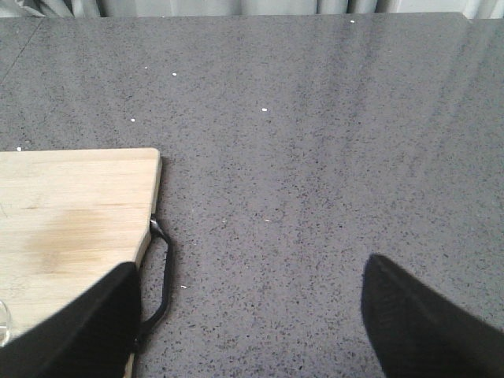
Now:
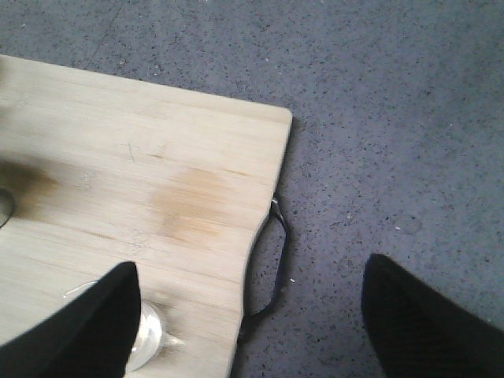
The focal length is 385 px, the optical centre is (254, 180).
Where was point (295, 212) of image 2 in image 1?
[176, 228]
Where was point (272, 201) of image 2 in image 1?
[151, 221]
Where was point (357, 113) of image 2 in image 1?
[217, 145]
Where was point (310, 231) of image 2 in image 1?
[192, 240]
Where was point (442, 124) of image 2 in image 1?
[284, 140]
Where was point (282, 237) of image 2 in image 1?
[166, 251]
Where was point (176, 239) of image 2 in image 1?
[57, 273]
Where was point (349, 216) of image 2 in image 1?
[224, 221]
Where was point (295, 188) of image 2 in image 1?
[173, 210]
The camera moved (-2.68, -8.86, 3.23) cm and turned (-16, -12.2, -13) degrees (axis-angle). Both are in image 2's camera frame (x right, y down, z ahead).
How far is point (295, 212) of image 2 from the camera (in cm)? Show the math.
Match in image 1: (176, 228)
Lens distortion: small
Without the rotation = (176, 228) rotated by (16, 12.2, 13) degrees = (262, 111)
Parallax in y = 111 - 212 = -101 px
Pixels from centre = 111 - 180 = -69 px
Depth = (focal length · move down - pixels from centre · move ahead) / parallax = (385 · (-8.86) - (-69) · 3.23) / (-101) = (-3411.1 - (-222.87)) / (-101) = -3188.23 / (-101) = 31.6 cm
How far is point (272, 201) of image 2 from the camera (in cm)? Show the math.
Match in image 1: (151, 221)
Lens distortion: small
Without the rotation = (151, 221) rotated by (16, 12.2, 13) degrees = (240, 99)
Parallax in y = 99 - 201 = -102 px
Pixels from centre = 99 - 180 = -81 px
Depth = (focal length · move down - pixels from centre · move ahead) / parallax = (385 · (-8.86) - (-81) · 3.23) / (-102) = (-3411.1 - (-261.63)) / (-102) = -3149.47 / (-102) = 30.9 cm
